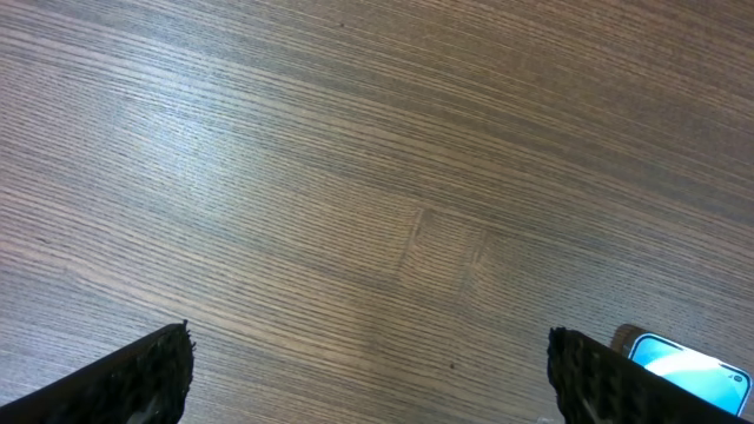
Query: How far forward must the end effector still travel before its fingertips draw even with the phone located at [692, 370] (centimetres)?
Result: 8.0 centimetres
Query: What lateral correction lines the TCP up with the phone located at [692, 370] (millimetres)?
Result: 175 millimetres to the right
